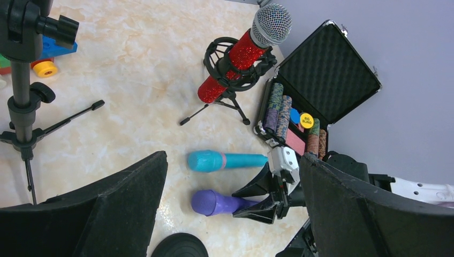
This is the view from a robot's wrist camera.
### Which way must you shift to be aligned with the tripod stand seen at (25, 22): left or right?
left

### What forward distance along the tool axis separates the fingertips from the purple microphone? No need to be exact.
3 inches

### How should I move, left or right, to get my gripper in line with the purple microphone?
left

